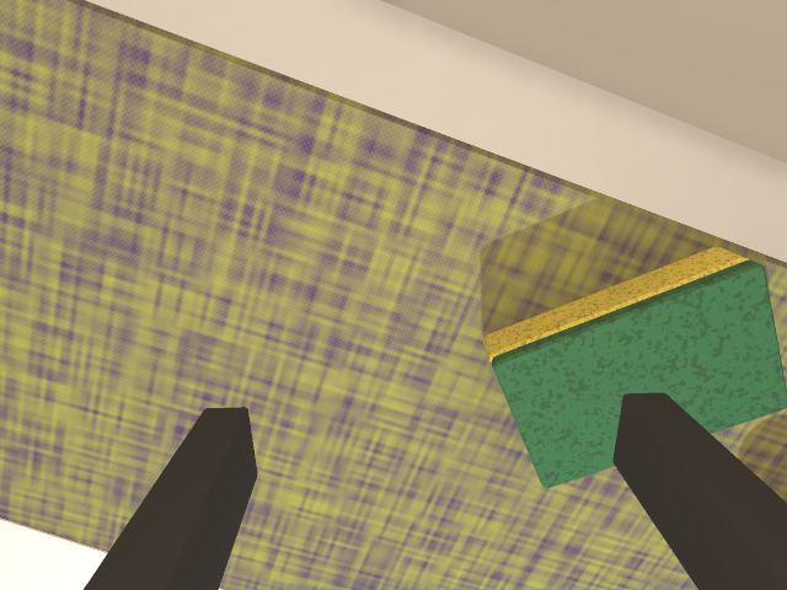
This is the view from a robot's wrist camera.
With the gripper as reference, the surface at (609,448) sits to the right.
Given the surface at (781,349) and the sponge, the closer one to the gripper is the sponge.
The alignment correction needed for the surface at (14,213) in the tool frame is 0.149 m left and 0.032 m up.
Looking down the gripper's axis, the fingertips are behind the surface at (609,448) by 0.065 m.
